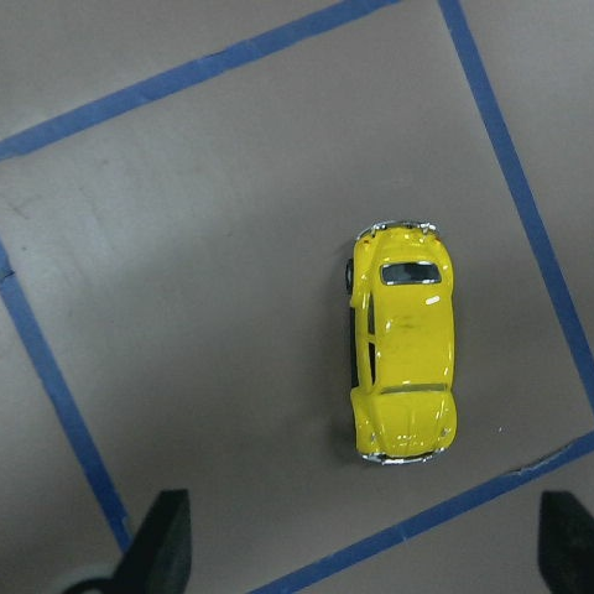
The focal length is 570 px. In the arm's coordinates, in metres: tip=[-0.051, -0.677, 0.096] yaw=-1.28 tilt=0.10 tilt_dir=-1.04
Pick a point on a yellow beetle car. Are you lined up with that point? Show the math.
Yellow beetle car: at (399, 271)
Spot straight below the gripper: (320, 407)
Gap right in the image ≈ 0.032 m
Gap up in the image ≈ 0.061 m
Image right, in the arm's axes = (cos(yaw), sin(yaw)) = (cos(-1.28), sin(-1.28)) = (0.287, -0.958)
Image up, in the arm's axes = (-sin(yaw), cos(yaw)) = (0.958, 0.287)
Move = gap right * image right + gap up * image up = 0.032 * (0.287, -0.958) + 0.061 * (0.958, 0.287) = (0.068, -0.013) m
Target = tip + move = (-0.051, -0.677) + (0.068, -0.013) = (0.017, -0.690) m
Length of the move = sqrt(0.068^2 + (-0.013)^2) = 0.069 m
Lined up (within 0.02 m)? 0.069 >= 0.02, so no
